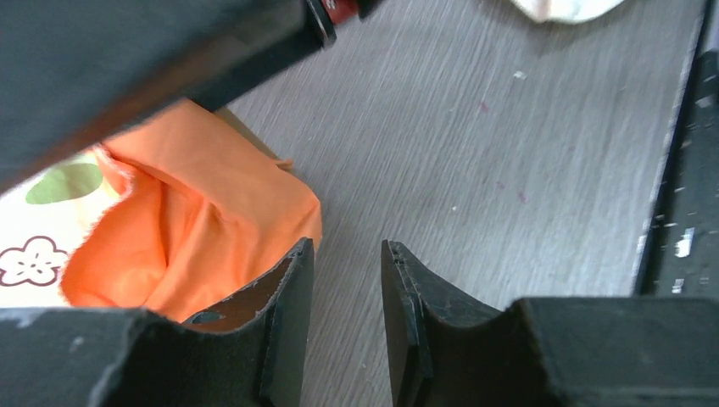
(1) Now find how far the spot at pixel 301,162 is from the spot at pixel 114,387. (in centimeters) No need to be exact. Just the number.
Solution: 26
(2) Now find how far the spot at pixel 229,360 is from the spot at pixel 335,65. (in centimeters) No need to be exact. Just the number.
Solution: 30
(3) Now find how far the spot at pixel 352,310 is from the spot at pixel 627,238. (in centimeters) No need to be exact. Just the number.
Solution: 17
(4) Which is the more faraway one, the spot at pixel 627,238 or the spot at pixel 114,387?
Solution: spot at pixel 627,238
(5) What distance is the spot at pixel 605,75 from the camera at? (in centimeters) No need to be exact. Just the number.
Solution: 25
